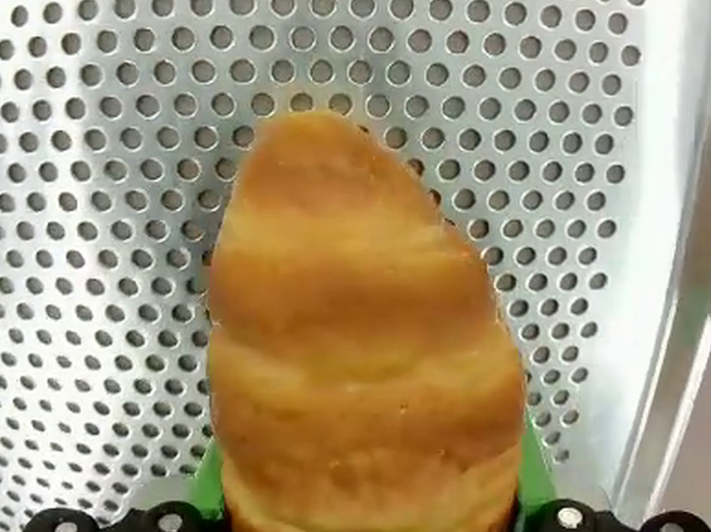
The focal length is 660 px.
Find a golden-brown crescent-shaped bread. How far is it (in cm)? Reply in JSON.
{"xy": [364, 365], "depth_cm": 9.5}
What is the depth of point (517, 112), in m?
0.14
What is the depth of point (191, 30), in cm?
12.8
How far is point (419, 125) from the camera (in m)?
0.14
